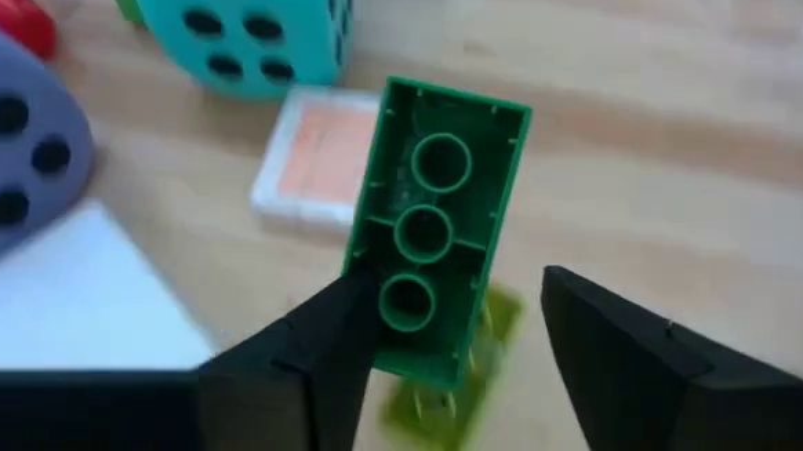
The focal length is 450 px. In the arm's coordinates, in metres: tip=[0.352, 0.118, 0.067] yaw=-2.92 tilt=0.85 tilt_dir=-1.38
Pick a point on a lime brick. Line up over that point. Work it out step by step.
Lime brick: at (447, 403)
Where the gripper would land: (465, 281)
Gap right in the image ≈ 0.000 m
Gap up in the image ≈ -0.023 m
Image right, in the arm's axes = (cos(yaw), sin(yaw)) = (cos(-2.92), sin(-2.92)) = (-0.976, -0.220)
Image up, in the arm's axes = (-sin(yaw), cos(yaw)) = (0.220, -0.976)
Move = gap right × image right + gap up × image up = 0.000 × (-0.976, -0.220) + (-0.023) × (0.220, -0.976) = (-0.005, 0.022) m
New position = tip + move = (0.352, 0.118) + (-0.005, 0.022) = (0.347, 0.140) m
Length of the move = √((-0.005)² + 0.022²) = 0.023 m
Lined up already (within 0.02 m)? 0.023 ≥ 0.02, so no
